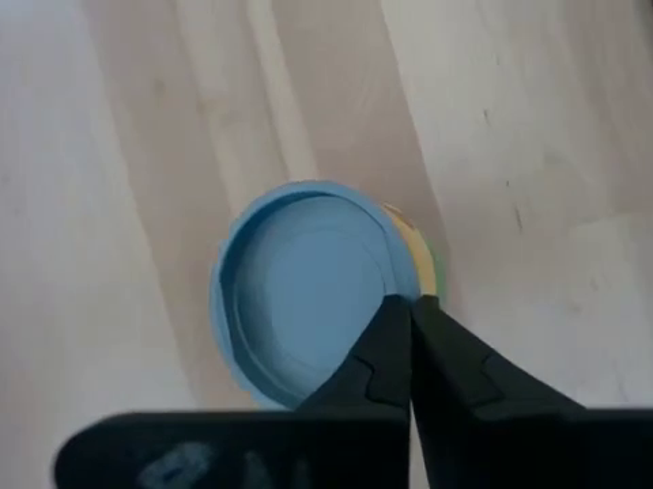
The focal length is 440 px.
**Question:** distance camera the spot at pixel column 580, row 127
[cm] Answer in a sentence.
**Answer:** In this image, the depth of the spot at pixel column 580, row 127 is roughly 16.7 cm.

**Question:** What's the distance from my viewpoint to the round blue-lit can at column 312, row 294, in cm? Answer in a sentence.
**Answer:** The range from the camera to the round blue-lit can at column 312, row 294 is 12.5 cm.

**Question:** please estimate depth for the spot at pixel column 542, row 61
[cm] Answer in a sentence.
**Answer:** In this image, the depth of the spot at pixel column 542, row 61 is roughly 16.9 cm.

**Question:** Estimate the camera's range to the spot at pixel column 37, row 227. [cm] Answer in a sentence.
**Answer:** The picture puts the spot at pixel column 37, row 227 at a depth of 24.4 cm.

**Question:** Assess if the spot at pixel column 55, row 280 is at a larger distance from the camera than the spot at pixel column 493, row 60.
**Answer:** yes

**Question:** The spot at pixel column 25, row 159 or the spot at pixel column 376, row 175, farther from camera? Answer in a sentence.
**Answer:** Comparing how far the spot at pixel column 25, row 159 and the spot at pixel column 376, row 175 are from the camera, the farther is the spot at pixel column 25, row 159.

